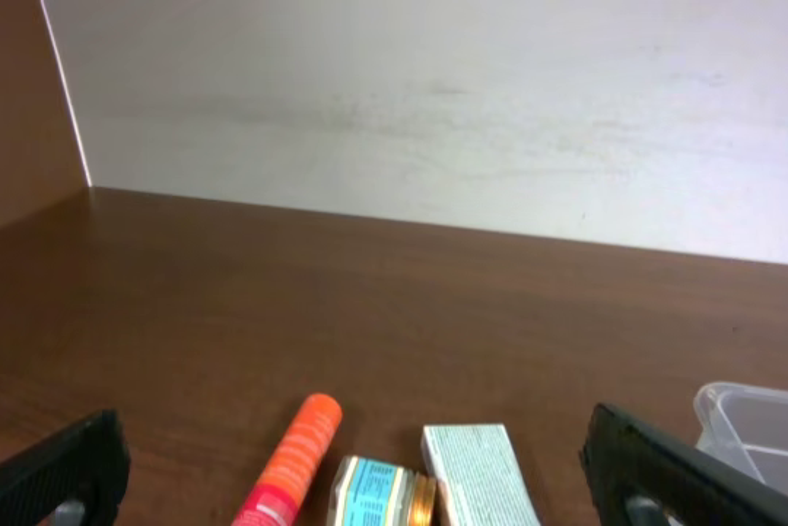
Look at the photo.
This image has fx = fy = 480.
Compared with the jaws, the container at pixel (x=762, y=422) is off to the right.
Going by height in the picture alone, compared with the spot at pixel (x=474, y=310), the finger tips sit lower.
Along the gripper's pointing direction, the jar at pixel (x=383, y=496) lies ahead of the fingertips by 9.2 cm.
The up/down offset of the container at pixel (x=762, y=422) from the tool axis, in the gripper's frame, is 13.3 cm down.
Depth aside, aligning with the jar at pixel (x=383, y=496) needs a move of 1.2 cm right and 13.7 cm down.
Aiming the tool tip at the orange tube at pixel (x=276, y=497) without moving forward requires 4.3 cm left and 14.3 cm down.
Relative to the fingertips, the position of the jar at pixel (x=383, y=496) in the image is lower.
